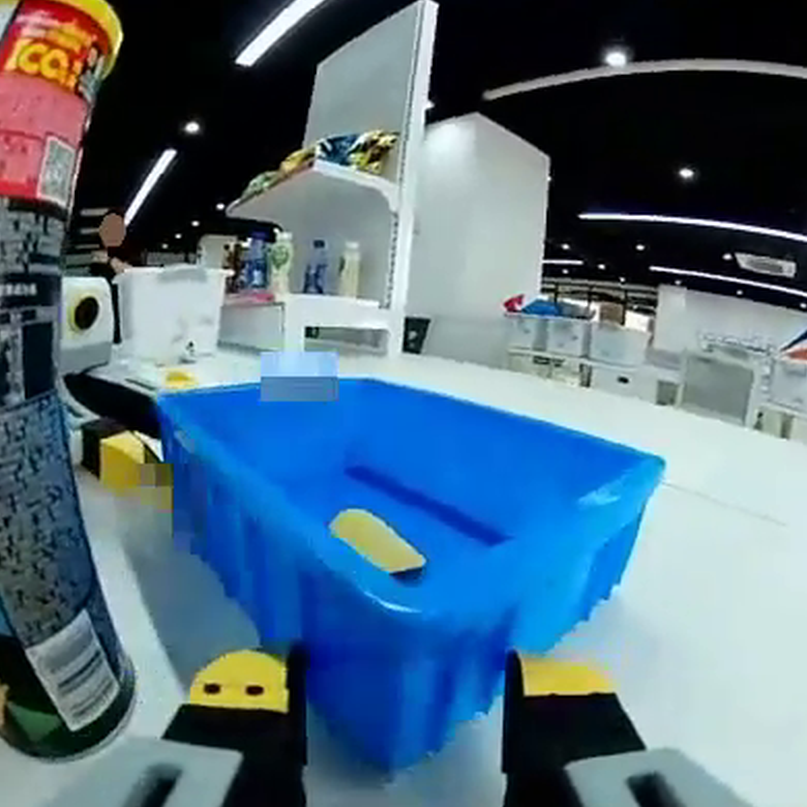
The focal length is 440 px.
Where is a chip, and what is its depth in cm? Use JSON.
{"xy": [377, 543], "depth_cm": 20.1}
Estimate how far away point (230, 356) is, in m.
1.049
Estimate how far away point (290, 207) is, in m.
1.288
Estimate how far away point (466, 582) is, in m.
0.085
